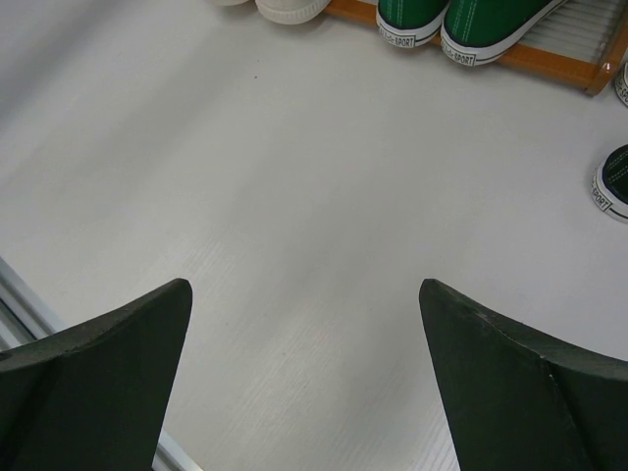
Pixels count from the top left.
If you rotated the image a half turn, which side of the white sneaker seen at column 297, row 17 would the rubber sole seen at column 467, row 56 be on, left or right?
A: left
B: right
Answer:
A
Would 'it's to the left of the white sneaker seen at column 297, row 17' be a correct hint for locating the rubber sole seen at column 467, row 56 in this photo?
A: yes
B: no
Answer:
B
